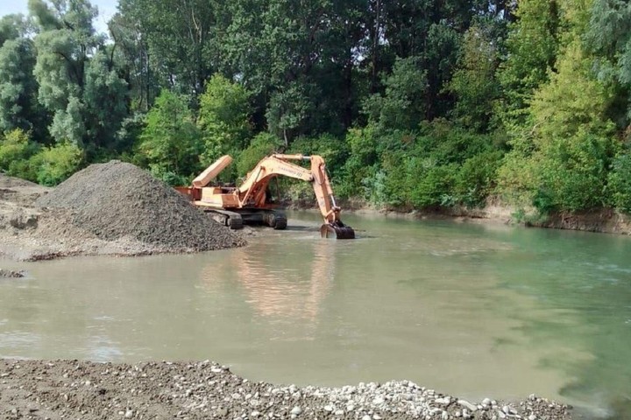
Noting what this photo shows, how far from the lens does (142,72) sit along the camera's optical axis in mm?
55969

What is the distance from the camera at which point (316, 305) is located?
10.6 m

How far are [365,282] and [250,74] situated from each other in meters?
31.0

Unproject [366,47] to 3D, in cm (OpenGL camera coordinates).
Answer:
(360, 1143, -4359)

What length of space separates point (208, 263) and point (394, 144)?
22.8m

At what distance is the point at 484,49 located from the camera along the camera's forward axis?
35625 mm

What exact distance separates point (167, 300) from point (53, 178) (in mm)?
32286

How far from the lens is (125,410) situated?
5500mm

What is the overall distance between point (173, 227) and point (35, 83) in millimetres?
34749

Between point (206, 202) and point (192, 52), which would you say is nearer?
point (206, 202)

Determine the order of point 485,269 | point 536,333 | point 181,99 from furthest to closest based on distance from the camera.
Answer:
point 181,99, point 485,269, point 536,333

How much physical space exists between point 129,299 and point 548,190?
19817mm

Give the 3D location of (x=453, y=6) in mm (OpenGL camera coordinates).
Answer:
(8974, 13248, -40312)

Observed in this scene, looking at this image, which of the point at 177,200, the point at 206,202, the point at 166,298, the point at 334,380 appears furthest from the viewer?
the point at 206,202

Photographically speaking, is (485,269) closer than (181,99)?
Yes

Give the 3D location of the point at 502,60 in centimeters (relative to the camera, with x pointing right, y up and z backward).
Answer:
(1087, 868, -3603)

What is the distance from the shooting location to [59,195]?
64.8ft

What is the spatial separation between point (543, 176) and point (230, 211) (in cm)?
1317

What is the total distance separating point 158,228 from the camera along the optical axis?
54.7 ft

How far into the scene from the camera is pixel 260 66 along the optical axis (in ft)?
132

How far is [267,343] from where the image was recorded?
8.34 m

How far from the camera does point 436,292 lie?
12.0 meters

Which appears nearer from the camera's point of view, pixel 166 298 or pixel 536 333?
pixel 536 333
